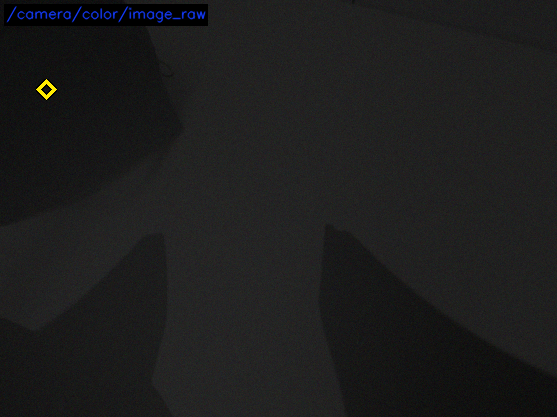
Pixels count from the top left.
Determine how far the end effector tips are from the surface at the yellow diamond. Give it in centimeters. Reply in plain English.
The Euclidean distance from the gripper fingertips to the surface at the yellow diamond is 34.9 centimetres.
